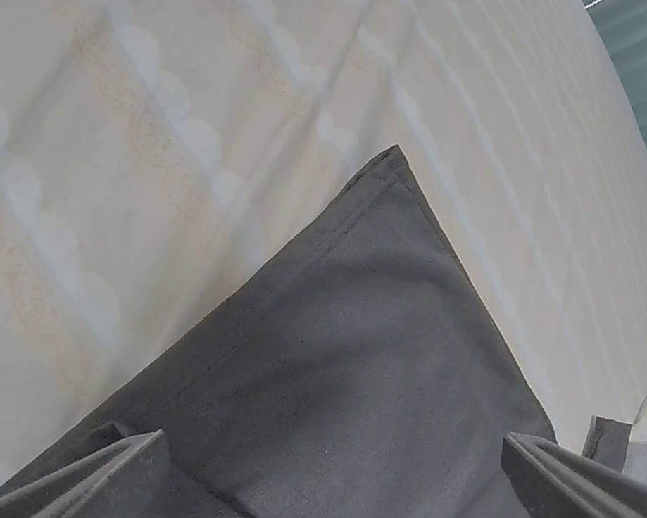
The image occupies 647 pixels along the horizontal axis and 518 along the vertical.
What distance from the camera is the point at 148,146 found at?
0.495 feet

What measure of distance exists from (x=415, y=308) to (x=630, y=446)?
53.0 centimetres

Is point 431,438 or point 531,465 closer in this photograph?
point 531,465

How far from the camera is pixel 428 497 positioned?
194mm

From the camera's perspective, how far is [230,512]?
0.136 meters

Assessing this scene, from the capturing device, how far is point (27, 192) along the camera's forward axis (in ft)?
0.400

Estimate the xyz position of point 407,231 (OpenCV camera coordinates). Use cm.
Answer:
(4.9, -1.6, 21.1)

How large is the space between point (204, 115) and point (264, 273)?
82 millimetres

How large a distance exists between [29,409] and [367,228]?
177mm

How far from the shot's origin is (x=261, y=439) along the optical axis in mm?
150

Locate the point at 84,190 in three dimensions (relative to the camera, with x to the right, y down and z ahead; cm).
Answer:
(-9.9, -2.9, 13.4)

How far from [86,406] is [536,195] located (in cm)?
38.9

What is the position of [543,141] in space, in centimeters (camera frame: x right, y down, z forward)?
(24.8, -13.5, 36.3)

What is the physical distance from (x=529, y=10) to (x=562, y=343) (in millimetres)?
494

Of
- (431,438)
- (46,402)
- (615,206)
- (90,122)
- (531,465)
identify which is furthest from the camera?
(615,206)

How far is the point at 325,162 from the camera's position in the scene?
7.76 inches

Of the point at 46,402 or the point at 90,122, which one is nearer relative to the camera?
the point at 46,402

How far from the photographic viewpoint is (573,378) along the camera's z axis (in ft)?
1.077

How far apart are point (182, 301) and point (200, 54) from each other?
0.407ft

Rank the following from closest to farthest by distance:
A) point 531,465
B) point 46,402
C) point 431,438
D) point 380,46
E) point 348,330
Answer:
point 531,465 < point 46,402 < point 348,330 < point 431,438 < point 380,46

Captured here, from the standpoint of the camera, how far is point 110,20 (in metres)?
0.145

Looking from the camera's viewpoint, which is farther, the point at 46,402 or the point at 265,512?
the point at 265,512

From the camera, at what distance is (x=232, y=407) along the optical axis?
0.146 metres
